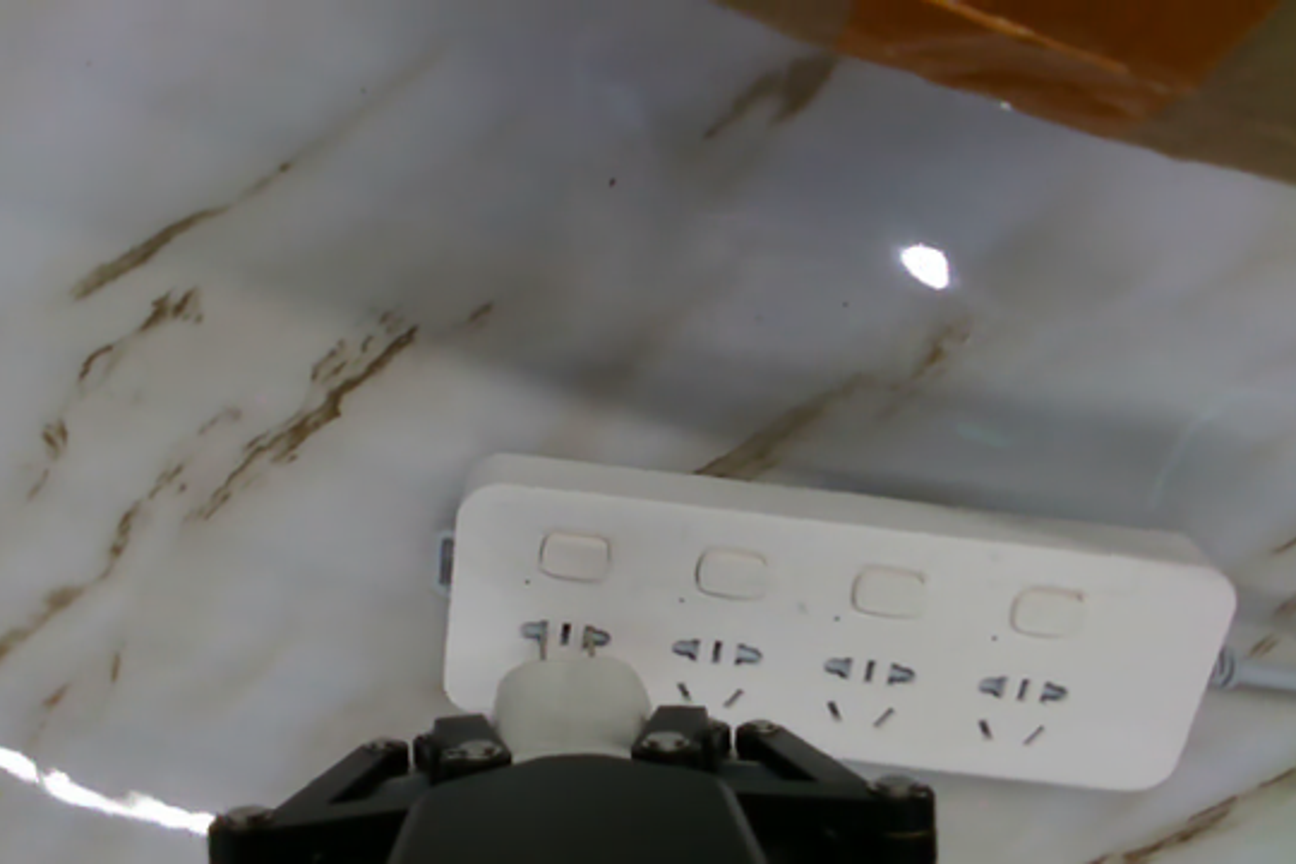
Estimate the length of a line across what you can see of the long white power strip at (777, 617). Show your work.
Physical size ≈ 20.6 cm
Edge pixels: (455, 578), (1208, 671)
Apparent size = sqrt((1208 - 455)^2 + (671 - 578)^2) = 759 px
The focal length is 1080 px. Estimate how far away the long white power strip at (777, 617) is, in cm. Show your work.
Distance = focal length * physical size / apparent size = 1080 * 20.6 / 759 = 29.3 cm
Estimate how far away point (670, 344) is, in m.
0.298
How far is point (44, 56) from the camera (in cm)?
27.7
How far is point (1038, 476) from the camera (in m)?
0.308
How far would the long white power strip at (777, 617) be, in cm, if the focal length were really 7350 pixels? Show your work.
Distance = focal length * physical size / apparent size = 7350 * 20.6 / 759 = 199.5 cm
